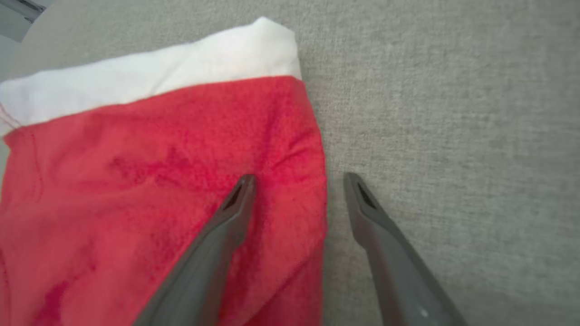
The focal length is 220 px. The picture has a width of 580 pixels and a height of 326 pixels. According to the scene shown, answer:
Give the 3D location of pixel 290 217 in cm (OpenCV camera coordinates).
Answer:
(0.0, 2.5, 9.8)

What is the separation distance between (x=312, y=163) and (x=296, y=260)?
4.2cm

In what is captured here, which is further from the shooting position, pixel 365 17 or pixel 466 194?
pixel 365 17

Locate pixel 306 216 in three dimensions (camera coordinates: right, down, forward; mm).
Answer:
(7, 23, 96)

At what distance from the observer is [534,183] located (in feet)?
0.246

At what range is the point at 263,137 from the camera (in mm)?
107

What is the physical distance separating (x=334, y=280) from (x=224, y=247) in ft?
0.163

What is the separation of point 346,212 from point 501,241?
0.178ft

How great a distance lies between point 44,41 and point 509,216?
470 millimetres

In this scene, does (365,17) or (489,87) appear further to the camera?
(365,17)

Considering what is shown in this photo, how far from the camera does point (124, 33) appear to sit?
18.7 cm

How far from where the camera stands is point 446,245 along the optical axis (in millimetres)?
81

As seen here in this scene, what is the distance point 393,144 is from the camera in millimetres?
93

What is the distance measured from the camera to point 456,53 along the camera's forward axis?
3.60 inches

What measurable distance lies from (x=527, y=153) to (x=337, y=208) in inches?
2.82

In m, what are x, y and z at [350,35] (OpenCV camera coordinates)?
(0.030, -0.062, 0.110)

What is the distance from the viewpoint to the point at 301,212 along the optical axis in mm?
97

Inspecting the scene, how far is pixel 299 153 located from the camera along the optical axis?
0.104 meters

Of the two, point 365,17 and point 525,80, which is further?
point 365,17

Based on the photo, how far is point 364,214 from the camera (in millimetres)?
79

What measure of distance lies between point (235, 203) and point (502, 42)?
125 mm
